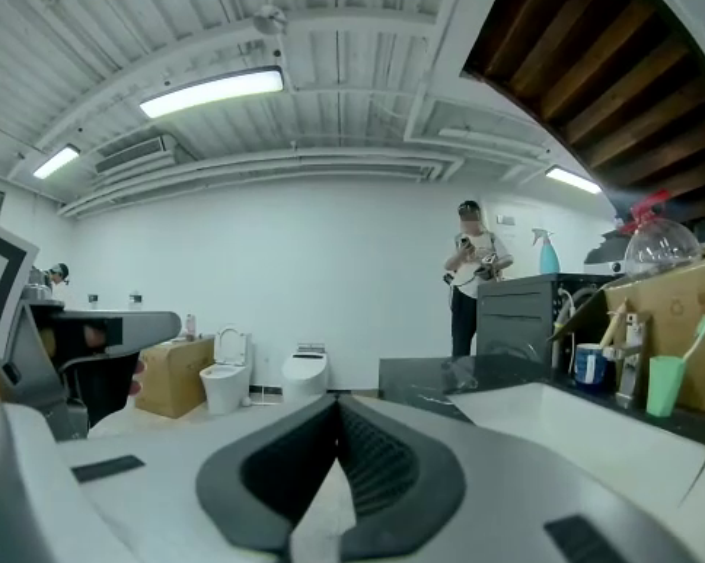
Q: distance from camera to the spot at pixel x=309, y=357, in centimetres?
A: 206.1 cm.
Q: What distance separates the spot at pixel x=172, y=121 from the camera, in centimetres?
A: 152.8 cm.
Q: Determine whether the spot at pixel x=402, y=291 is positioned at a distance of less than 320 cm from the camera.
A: Yep.
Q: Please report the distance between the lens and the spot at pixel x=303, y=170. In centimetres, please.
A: 232.7 cm.
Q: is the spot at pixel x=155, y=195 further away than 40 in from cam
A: Yep.
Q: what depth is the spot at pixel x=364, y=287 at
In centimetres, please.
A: 234.7 cm.
